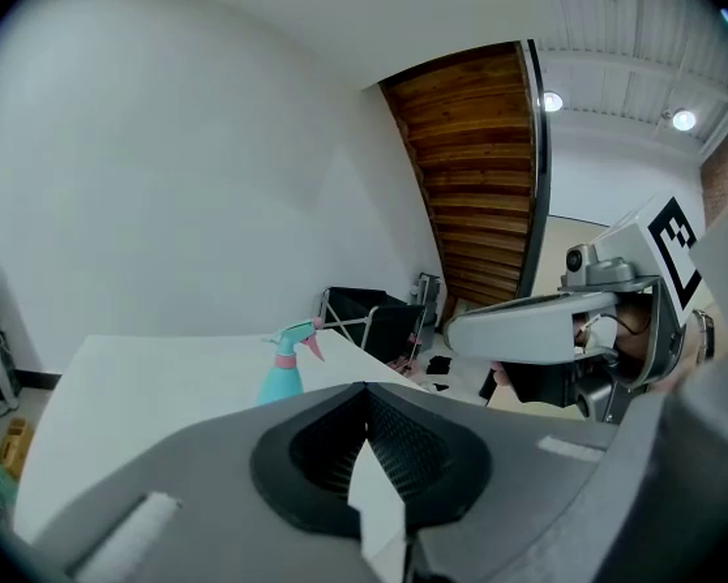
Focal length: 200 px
The actual distance between pixel [423, 114] and the spray bottle at pixel [281, 376] is close to 2.15 meters.
The 3D distance between pixel [299, 274] and pixel [325, 158] comes to 0.84 meters.
Of pixel [335, 324] and the spray bottle at pixel [281, 376], the shallower in depth is the spray bottle at pixel [281, 376].
From the lens, pixel [495, 296] is about 2.77 meters away.
Pixel [325, 158] appears at a camera distance of 1.20 meters.
